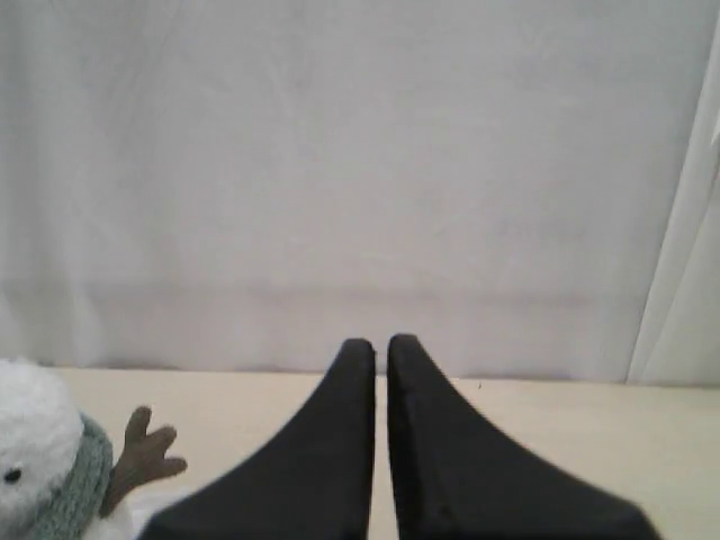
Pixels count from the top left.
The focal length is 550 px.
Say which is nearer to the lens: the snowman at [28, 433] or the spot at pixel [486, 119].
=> The snowman at [28, 433].
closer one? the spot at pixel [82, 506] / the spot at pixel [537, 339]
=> The spot at pixel [82, 506].
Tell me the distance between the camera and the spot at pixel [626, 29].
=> 60.8 centimeters.
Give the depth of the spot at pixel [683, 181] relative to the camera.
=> 66.1 centimeters.
